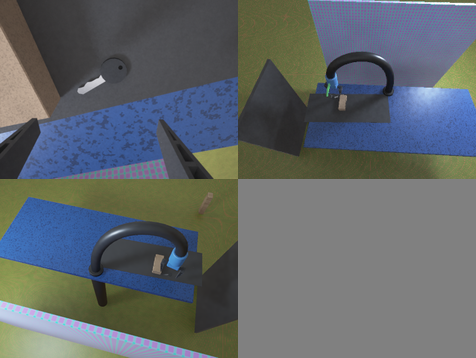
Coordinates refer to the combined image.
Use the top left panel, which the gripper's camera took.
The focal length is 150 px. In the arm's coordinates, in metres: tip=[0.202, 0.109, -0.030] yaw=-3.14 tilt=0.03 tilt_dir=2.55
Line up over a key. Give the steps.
Key: at (106, 74)
Where the gripper would land: (101, 96)
Error right in the image ≈ 0.005 m
Error up in the image ≈ 0.025 m
Image right, in the arm's axes = (cos(yaw), sin(yaw)) = (cos(-3.14), sin(-3.14)) = (-1.000, -0.002)
Image up, in the arm's axes = (-sin(yaw), cos(yaw)) = (0.002, -1.000)
Move = error right × image right + error up × image up = 0.005 × (-1.000, -0.002) + 0.025 × (0.002, -1.000) = (-0.005, -0.025) m
New position = tip + move = (0.202, 0.109) + (-0.005, -0.025) = (0.197, 0.084) m
Length of the move = √((-0.005)² + (-0.025)²) = 0.025 m
Already lined up (within 0.02 m)? 0.025 ≥ 0.02, so no
